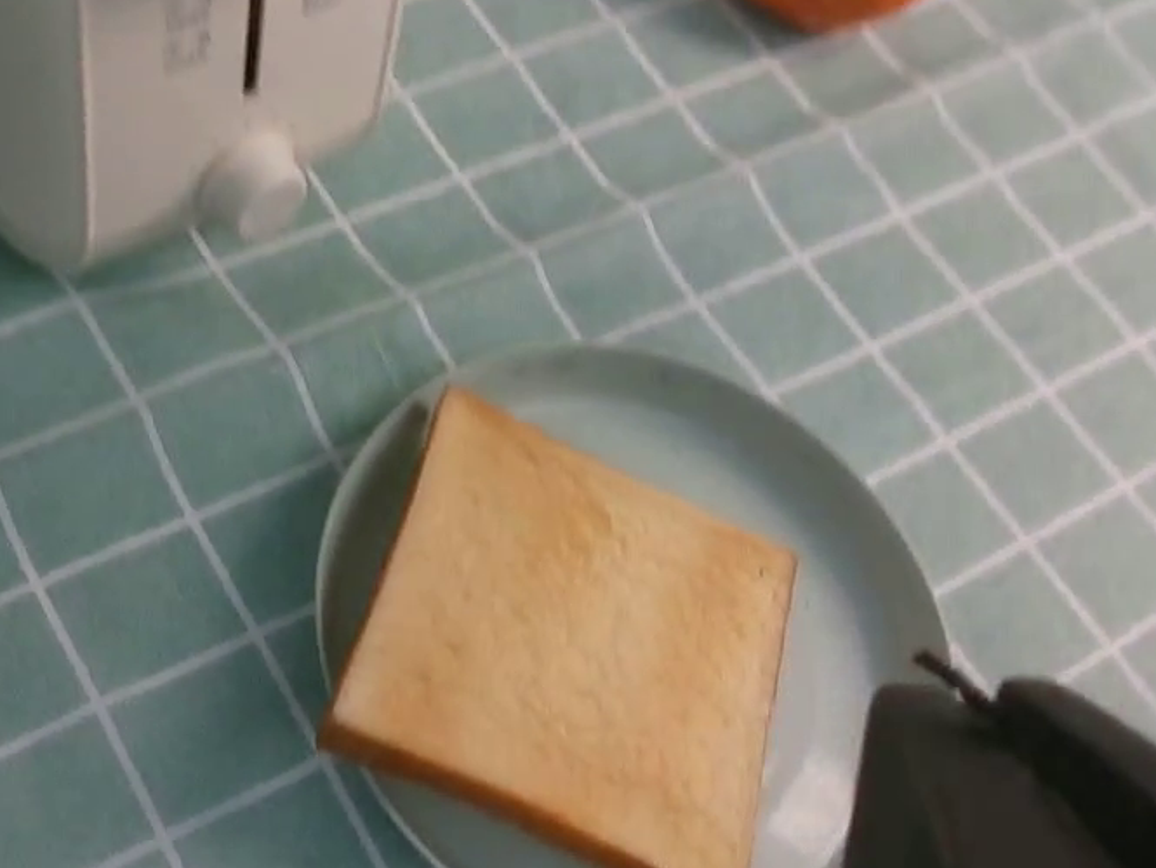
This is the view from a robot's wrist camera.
Width of the slice greater than 50 millimeters? Reply YES or NO.
YES
Of the slice and the plate, which is a longer way from the camera? Tell me briefly.
The plate.
